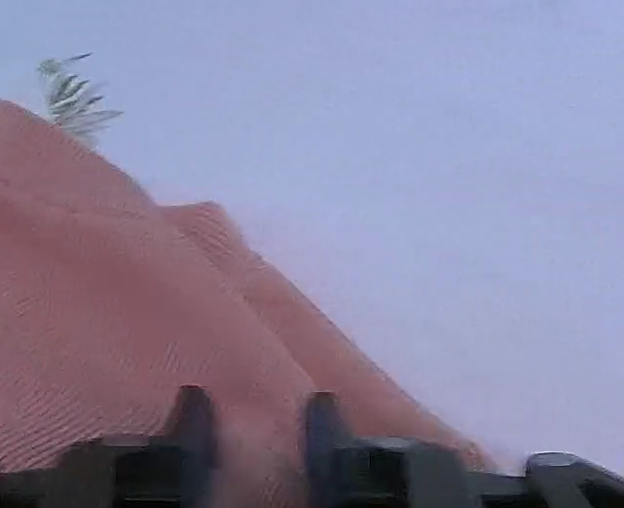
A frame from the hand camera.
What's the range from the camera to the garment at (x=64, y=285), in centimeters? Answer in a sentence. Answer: The garment at (x=64, y=285) is at a depth of 16.2 cm.
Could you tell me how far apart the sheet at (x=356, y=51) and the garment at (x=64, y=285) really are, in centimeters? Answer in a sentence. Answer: The real-world distance between the sheet at (x=356, y=51) and the garment at (x=64, y=285) is approximately 14.5 cm.
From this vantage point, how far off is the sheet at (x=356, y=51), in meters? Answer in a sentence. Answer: In this image, the depth of the sheet at (x=356, y=51) is roughly 0.257 m.
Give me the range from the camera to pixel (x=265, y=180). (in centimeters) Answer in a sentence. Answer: Along the camera's viewing axis, pixel (x=265, y=180) is 21.5 cm out.
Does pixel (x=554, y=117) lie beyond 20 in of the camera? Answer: No
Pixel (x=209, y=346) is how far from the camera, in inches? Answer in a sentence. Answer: The distance from the camera to pixel (x=209, y=346) is 5.9 in.
